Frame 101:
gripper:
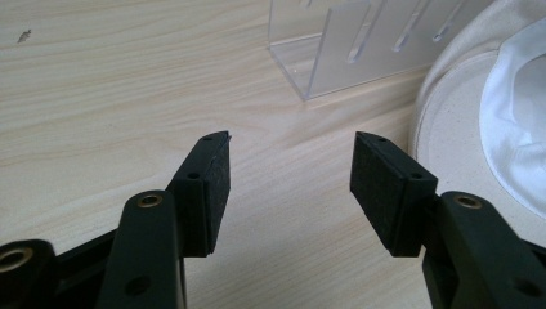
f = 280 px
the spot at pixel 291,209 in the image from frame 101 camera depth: 15.2 centimeters.
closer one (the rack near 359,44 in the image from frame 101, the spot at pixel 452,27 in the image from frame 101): The rack near 359,44 in the image from frame 101.
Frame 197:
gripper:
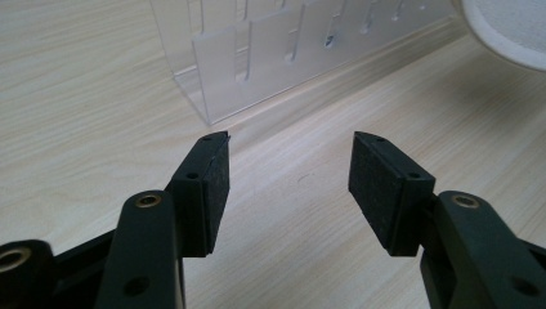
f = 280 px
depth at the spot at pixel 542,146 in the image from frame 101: 17.0 centimeters.
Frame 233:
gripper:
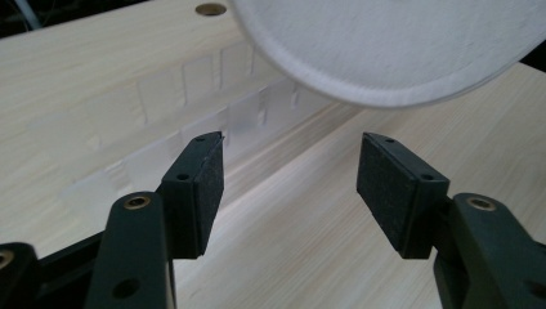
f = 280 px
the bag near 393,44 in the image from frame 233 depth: 18.0 centimeters.
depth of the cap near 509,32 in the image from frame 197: 17.3 centimeters.
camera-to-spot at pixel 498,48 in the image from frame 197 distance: 17.0 centimeters.
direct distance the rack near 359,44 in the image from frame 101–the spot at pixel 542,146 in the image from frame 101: 12.8 centimeters.
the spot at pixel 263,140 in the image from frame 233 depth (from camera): 25.7 centimeters.
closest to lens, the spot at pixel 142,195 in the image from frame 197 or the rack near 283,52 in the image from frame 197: The spot at pixel 142,195 in the image from frame 197.
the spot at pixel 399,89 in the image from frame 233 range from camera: 17.8 centimeters.
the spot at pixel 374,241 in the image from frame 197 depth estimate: 15.4 centimeters.
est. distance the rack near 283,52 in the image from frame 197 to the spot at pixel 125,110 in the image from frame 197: 12.2 centimeters.
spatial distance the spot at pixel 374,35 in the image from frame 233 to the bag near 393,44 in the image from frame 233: 1.4 centimeters.
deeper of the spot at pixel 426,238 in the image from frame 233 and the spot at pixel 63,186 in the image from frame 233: The spot at pixel 63,186 in the image from frame 233.
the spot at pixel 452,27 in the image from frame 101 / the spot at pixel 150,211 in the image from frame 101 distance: 23.3 centimeters.
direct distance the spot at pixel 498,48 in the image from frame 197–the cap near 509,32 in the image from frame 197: 1.4 centimeters.
